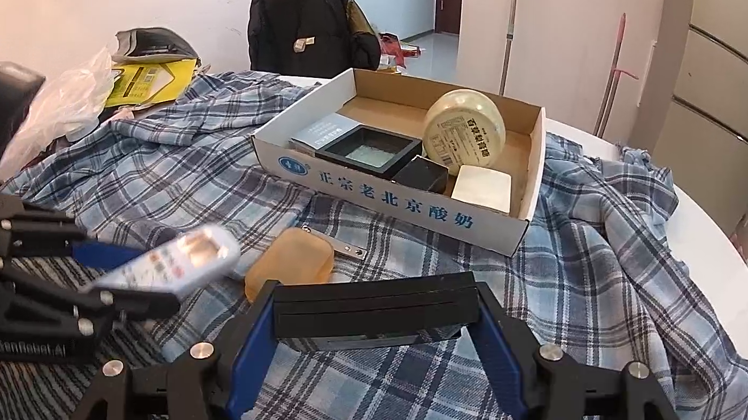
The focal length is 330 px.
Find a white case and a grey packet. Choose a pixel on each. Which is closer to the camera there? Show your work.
White case: pixel (481, 185), depth: about 24.9 cm
Grey packet: pixel (320, 129), depth: about 31.9 cm
Depths: 24.9 < 31.9
Closer: white case
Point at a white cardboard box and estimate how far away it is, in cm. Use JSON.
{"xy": [401, 202], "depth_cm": 23.7}
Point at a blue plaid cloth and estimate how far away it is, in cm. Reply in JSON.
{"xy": [427, 404], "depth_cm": 14.7}
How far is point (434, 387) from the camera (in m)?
0.154
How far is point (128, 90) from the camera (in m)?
0.455
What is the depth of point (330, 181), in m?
0.259
